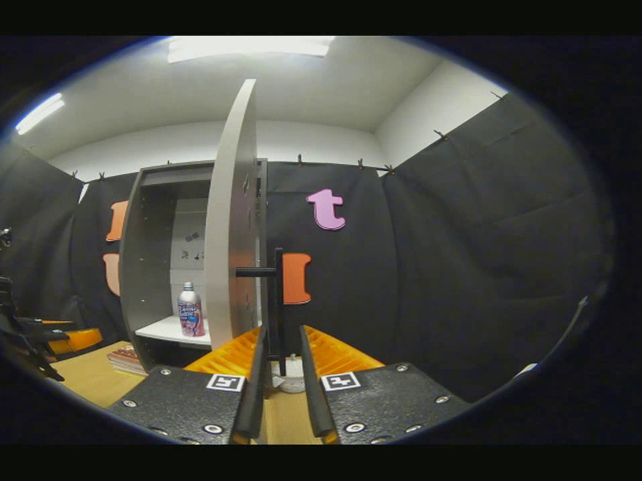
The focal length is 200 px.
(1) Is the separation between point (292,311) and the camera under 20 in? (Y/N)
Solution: N
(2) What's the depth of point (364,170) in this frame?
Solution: The depth is 45.5 in.
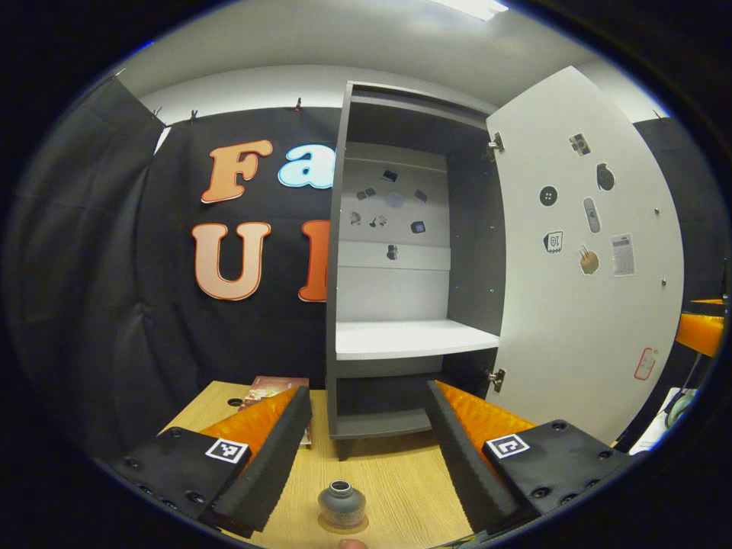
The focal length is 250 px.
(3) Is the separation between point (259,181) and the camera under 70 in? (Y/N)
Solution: Y
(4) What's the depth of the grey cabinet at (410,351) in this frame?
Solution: The depth is 15.7 in.
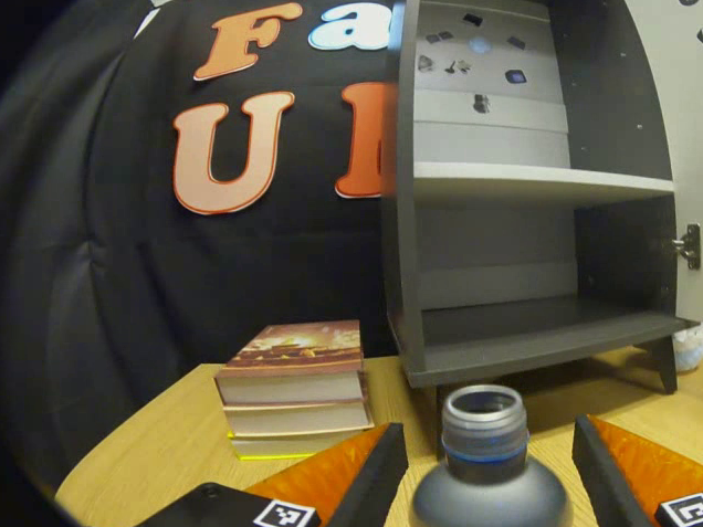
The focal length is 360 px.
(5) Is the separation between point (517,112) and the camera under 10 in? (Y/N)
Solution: N
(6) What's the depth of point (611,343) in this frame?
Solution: The depth is 11.7 in.
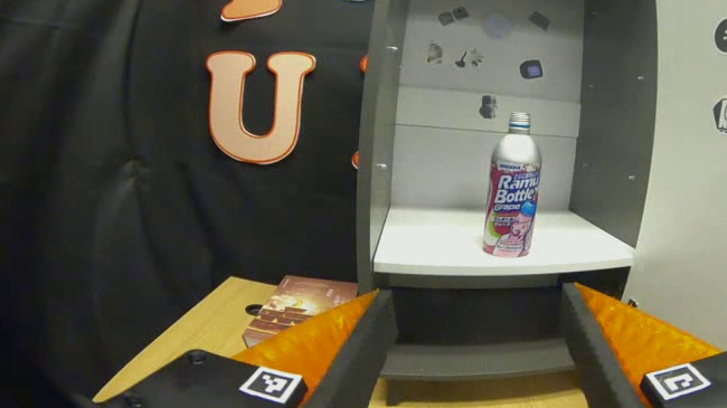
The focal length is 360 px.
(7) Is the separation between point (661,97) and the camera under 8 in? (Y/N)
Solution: N
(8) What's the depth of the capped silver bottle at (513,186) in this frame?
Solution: The depth is 15.2 in.
